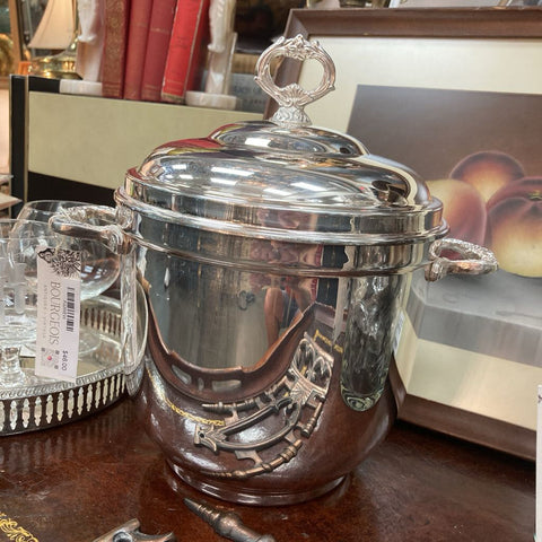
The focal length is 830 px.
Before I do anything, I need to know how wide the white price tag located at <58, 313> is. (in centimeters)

I'd estimate 3.0 cm.

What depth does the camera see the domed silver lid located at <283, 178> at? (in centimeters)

Estimated at 48.1 cm.

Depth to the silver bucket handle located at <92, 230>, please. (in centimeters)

I'd estimate 55.2 cm.

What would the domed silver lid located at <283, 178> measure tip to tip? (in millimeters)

I'd guess 185 mm.

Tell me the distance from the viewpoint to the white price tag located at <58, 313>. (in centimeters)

60.2 cm, roughly.

